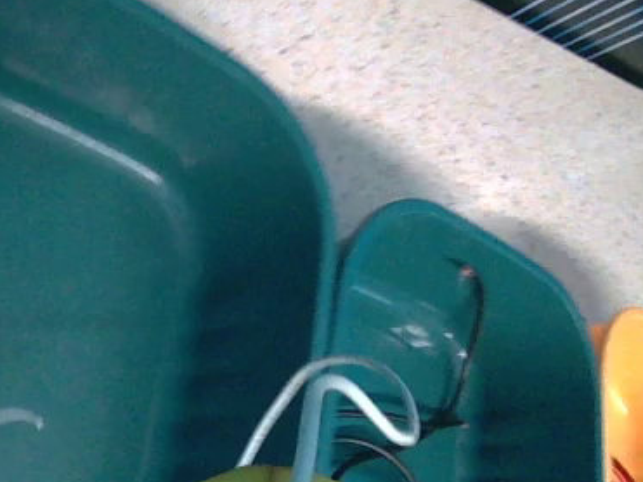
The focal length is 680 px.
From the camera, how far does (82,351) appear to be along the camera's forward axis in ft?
0.70

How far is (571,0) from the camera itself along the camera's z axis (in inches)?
18.67

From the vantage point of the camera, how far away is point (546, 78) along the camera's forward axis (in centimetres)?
49.1

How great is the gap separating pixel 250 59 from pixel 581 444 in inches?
8.79

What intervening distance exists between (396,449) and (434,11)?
0.26m

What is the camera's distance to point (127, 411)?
0.22 meters

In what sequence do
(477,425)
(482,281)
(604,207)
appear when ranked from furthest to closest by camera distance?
1. (604,207)
2. (477,425)
3. (482,281)

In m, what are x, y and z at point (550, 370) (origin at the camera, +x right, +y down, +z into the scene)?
(0.105, 0.060, 0.321)

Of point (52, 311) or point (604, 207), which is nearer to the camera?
point (52, 311)

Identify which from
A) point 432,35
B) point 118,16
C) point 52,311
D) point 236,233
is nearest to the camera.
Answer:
point 118,16

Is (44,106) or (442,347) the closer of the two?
(44,106)

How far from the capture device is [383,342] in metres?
0.31

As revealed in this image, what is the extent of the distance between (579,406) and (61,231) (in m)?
0.23

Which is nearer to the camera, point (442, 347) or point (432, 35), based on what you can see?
point (442, 347)

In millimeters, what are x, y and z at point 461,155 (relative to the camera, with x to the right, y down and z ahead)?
(79, -49, 397)

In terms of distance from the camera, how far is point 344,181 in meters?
0.32

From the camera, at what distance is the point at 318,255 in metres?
0.21

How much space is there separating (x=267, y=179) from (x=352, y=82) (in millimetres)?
137

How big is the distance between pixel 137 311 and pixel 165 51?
0.09 meters

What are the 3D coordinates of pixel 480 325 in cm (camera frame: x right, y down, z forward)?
(7.5, 4.0, 32.7)

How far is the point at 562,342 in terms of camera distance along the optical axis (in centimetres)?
31.6

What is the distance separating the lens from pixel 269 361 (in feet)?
0.69

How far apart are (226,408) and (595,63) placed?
1.576ft
